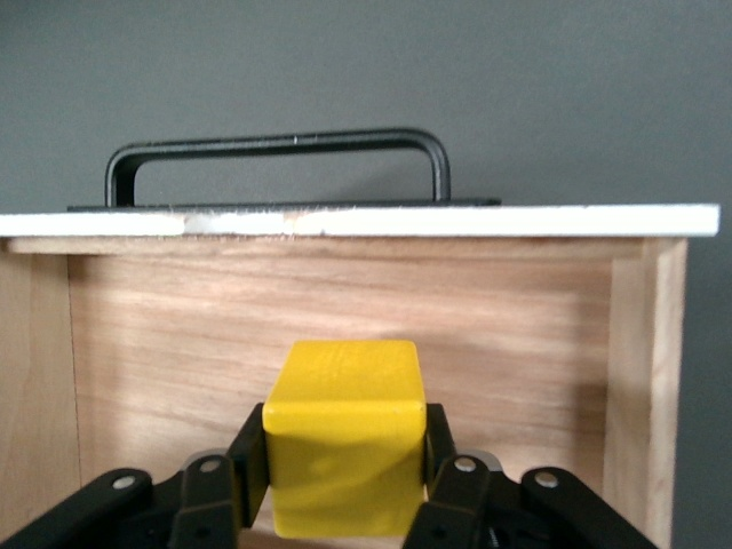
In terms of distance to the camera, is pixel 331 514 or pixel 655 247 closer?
pixel 331 514

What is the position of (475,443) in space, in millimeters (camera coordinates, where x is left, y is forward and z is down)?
(-53, 221, 84)

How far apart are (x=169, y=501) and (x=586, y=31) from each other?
0.34 m

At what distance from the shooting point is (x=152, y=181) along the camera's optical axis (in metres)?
0.36

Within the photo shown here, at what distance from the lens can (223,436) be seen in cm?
25.1

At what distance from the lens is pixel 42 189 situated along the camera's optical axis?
1.279 feet

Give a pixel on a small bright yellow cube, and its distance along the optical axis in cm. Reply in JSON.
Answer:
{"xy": [343, 434], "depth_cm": 12.8}

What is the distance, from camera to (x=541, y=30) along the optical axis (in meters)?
0.29

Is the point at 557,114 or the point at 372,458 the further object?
the point at 557,114

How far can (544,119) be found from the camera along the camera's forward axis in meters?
0.30

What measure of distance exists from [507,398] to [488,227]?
0.10 metres

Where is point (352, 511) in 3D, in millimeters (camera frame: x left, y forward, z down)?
(5, 135, 72)

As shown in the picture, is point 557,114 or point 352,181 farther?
point 352,181

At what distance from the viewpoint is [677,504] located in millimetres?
309

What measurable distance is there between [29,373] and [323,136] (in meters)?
0.21

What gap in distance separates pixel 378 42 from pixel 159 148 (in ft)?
0.58

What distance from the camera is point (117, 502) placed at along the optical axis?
101mm

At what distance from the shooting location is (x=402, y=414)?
0.417ft
